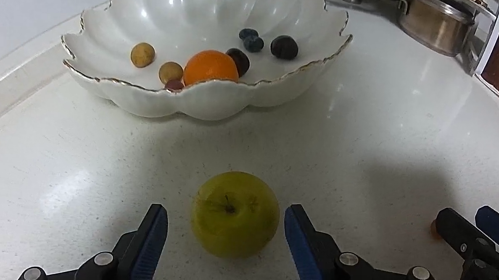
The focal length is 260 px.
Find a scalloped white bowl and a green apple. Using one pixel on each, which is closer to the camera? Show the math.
Scalloped white bowl: pixel (204, 106), depth: about 16.5 cm
Green apple: pixel (235, 213), depth: about 12.1 cm
Compare the depths: 12.1 < 16.5
Closer: green apple
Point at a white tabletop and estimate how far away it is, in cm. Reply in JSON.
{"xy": [61, 178], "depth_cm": 18.4}
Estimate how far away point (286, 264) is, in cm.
14.2
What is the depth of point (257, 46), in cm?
27.0
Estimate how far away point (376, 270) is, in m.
0.071
